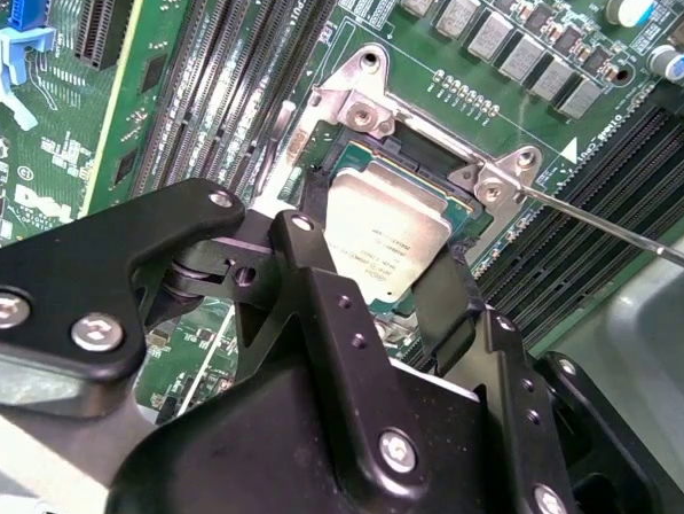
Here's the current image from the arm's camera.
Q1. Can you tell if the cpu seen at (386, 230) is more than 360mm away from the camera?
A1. no

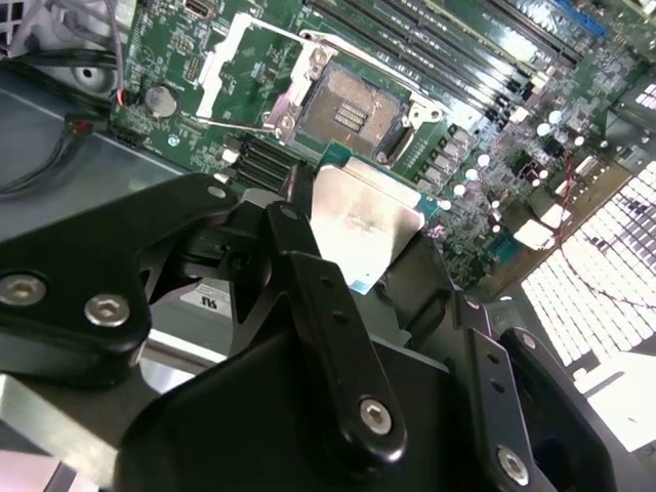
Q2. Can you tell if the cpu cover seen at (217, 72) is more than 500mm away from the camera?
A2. no

